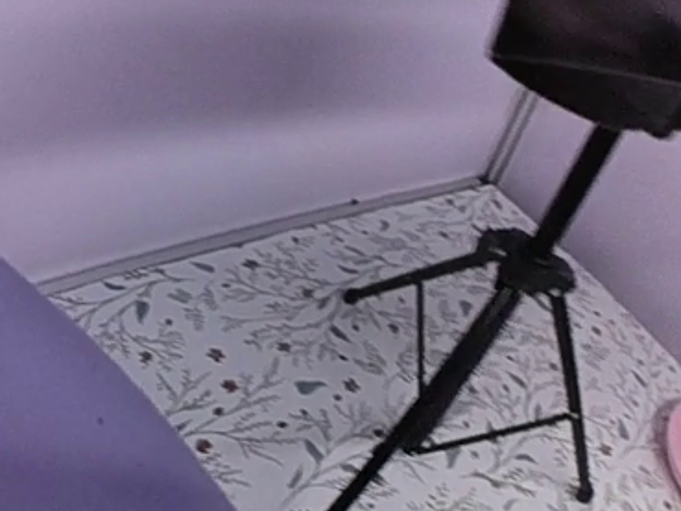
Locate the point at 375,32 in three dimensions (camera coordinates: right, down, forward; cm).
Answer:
(4.2, -26.3, 71.1)

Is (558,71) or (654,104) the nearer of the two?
(558,71)

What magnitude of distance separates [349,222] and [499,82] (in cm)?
33.7

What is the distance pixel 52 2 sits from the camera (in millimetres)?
458

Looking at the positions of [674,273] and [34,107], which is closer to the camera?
[34,107]

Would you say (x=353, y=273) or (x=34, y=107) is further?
(x=353, y=273)

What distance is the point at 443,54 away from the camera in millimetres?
814

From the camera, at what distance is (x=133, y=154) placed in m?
0.615

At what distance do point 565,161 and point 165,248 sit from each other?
0.647 meters

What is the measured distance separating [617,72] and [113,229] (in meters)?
0.575

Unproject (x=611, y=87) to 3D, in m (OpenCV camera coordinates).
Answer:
(0.092, -0.058, 0.196)

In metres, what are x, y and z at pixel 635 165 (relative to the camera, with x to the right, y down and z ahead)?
(0.447, -0.144, 0.881)

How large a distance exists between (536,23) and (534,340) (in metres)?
0.657

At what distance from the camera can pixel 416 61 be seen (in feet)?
2.590

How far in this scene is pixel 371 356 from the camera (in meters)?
0.679

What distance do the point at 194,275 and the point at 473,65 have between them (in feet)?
1.624

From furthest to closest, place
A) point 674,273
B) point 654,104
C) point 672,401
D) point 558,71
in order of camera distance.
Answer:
1. point 674,273
2. point 672,401
3. point 654,104
4. point 558,71

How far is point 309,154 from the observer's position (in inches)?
30.80

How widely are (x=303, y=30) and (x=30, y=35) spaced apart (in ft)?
0.949

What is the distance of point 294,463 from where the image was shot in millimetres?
551

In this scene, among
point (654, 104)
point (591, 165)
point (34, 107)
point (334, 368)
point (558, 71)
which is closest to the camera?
point (558, 71)

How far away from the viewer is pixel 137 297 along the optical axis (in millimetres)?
647

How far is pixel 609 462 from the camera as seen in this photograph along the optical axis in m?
0.655
